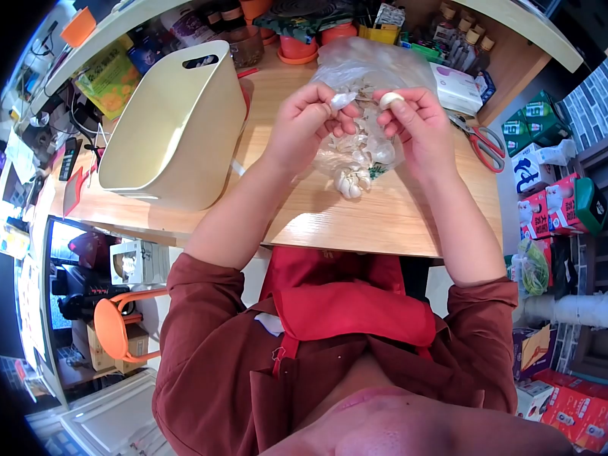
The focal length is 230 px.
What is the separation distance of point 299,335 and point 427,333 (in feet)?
0.520

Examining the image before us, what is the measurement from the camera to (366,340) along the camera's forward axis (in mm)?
237

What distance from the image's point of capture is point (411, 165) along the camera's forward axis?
268 mm

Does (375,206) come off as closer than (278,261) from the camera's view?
Yes

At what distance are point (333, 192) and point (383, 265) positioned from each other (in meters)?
0.329

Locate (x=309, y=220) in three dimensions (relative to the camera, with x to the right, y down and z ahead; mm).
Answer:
(8, -11, 346)

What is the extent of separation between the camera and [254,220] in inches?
11.52

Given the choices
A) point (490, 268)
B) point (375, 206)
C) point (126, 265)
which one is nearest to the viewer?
point (490, 268)

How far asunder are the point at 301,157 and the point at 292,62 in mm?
307

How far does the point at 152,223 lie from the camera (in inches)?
14.79

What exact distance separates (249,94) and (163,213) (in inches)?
11.09

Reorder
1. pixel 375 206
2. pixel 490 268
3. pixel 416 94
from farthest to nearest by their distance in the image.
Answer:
pixel 375 206 → pixel 490 268 → pixel 416 94

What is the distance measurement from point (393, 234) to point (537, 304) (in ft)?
4.285

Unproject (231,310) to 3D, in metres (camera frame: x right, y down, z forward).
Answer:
(-0.090, 0.100, 0.264)

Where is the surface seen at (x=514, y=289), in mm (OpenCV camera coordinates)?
(305, 90, 228)

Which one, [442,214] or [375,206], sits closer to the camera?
[442,214]

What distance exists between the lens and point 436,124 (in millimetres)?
210

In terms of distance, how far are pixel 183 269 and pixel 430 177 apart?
0.335 metres

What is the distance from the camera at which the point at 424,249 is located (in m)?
0.320

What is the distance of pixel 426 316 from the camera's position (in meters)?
0.278

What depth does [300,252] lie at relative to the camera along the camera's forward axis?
1.889ft

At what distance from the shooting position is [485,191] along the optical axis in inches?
12.58

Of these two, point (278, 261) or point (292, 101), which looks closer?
point (292, 101)
